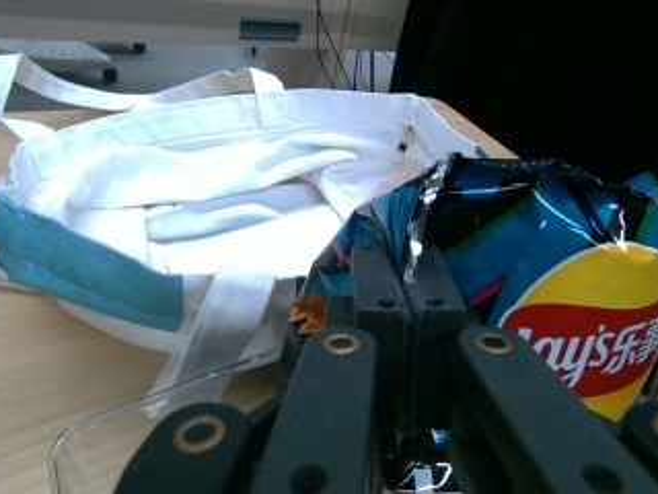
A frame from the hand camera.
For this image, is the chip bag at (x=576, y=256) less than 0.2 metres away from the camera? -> yep
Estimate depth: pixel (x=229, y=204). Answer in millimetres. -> About 360 millimetres.
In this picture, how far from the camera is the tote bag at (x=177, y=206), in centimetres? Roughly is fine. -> It's 34 centimetres away.
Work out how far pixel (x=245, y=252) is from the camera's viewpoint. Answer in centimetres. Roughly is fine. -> Roughly 34 centimetres from the viewpoint.
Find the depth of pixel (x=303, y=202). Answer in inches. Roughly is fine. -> Looks like 15 inches.
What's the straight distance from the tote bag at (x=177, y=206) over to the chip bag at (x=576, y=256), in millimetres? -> My estimate is 295 millimetres.
